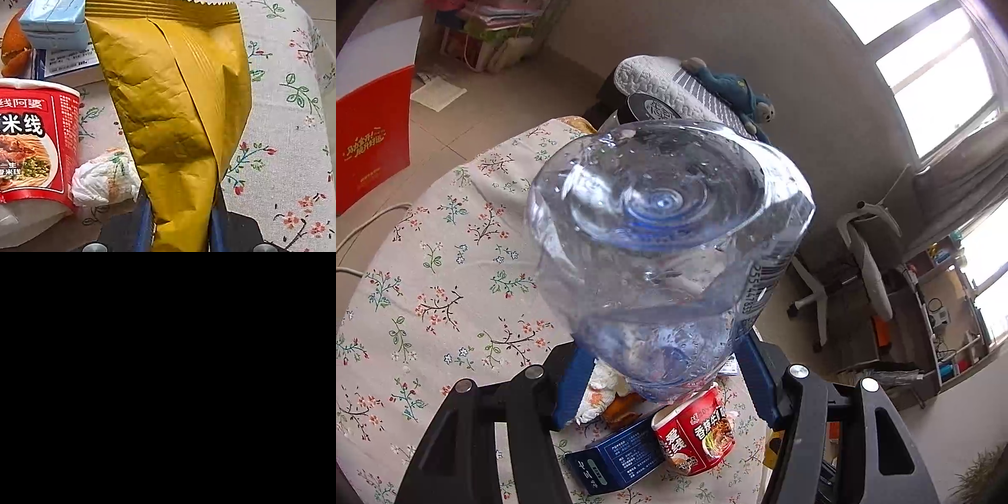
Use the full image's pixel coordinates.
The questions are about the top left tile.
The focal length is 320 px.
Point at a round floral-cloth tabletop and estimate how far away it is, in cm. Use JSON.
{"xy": [286, 106], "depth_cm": 22.1}
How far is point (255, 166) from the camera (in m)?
0.205
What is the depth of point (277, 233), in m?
0.184
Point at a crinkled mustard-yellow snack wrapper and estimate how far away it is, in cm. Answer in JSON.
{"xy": [177, 106], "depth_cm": 10.1}
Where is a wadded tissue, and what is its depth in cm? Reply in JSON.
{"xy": [104, 176], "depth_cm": 17.4}
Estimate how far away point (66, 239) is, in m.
0.189
